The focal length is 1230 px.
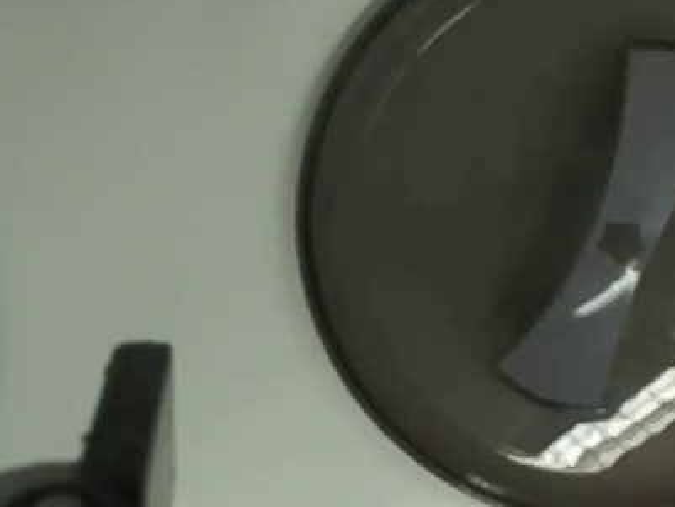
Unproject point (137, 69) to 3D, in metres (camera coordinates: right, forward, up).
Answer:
(-0.039, 0.236, 0.035)

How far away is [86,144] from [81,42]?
0.02 m

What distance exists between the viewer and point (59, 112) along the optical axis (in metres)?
0.24

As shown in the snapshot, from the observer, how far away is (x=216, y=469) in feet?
0.82

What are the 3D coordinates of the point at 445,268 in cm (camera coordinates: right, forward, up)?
(2.0, 23.4, -0.3)

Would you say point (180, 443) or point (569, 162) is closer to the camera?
point (569, 162)

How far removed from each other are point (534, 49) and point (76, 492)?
138mm

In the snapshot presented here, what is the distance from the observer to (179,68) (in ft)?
0.77

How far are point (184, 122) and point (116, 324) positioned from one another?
43 millimetres

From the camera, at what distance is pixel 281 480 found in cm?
24.8

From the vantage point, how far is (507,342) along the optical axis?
9.27 inches

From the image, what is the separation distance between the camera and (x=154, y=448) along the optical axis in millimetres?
131

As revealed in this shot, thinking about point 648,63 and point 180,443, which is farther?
point 180,443

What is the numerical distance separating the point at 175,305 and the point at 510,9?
8.6 cm

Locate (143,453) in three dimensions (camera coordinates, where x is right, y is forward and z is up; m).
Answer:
(-0.020, 0.128, -0.021)

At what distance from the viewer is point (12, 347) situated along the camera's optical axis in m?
0.25

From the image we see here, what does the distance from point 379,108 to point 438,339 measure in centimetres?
4.5

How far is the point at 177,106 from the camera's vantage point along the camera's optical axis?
0.24 metres

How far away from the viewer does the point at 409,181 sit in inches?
9.14

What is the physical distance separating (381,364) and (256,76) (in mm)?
60
